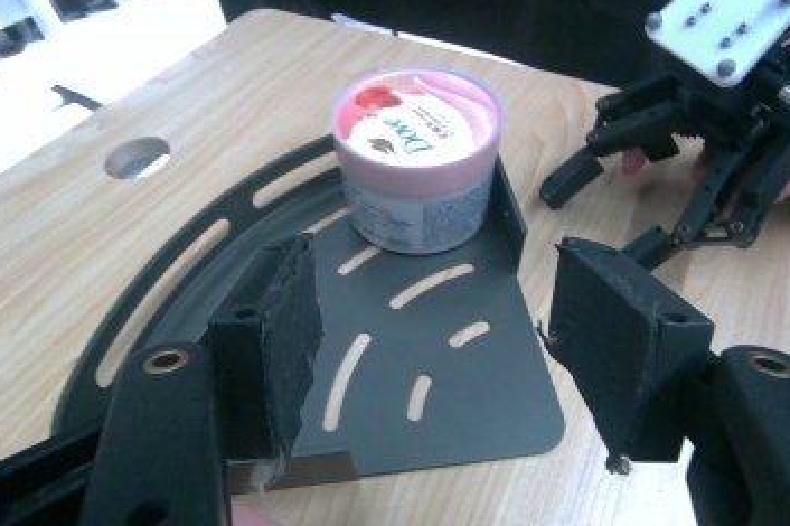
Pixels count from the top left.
Estimate the pink Dove tub @ (417, 117)'s real width, not how big it looks in the image. No need to be exact.
roughly 3 in
depth from camera for the pink Dove tub @ (417, 117)
No need to be exact.
roughly 11 in
